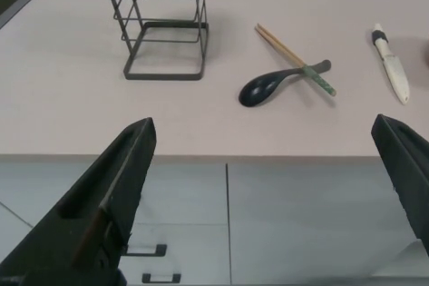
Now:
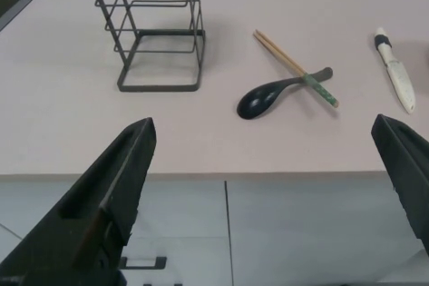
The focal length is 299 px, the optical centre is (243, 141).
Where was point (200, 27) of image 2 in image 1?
[204, 20]
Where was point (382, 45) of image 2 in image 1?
[379, 40]
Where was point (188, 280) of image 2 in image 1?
[186, 270]
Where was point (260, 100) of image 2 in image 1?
[261, 89]
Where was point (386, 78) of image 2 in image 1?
[383, 71]
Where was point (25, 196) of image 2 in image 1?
[33, 178]
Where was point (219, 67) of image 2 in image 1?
[221, 58]
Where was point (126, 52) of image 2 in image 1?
[132, 41]
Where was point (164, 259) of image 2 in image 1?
[164, 247]
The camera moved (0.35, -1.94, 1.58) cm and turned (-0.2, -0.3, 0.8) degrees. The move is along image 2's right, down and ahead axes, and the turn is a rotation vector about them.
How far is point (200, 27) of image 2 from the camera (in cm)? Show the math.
Same point in image 1: (204, 20)
Lens distortion: small
Corrected for the turn = (204, 20) rotated by (0.2, 0.3, -0.8) degrees = (204, 19)
Parallax in y = 19 - 27 = -8 px, too small to triangulate
Depth ≈ 53.1 cm
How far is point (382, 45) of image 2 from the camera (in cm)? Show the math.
Same point in image 1: (379, 40)
Lens distortion: small
Corrected for the turn = (379, 40) rotated by (0.2, 0.3, -0.8) degrees = (380, 37)
Parallax in y = 37 - 45 = -8 px, too small to triangulate
Depth ≈ 49.3 cm
